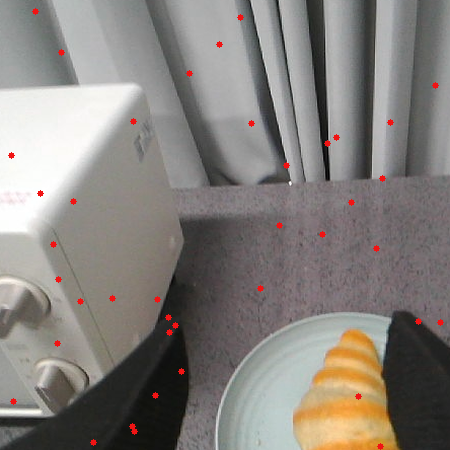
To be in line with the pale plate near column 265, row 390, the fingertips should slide 0.7 inches to the left.
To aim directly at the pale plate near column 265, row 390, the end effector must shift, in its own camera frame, down.
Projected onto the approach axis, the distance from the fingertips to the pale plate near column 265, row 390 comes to 9.1 inches.
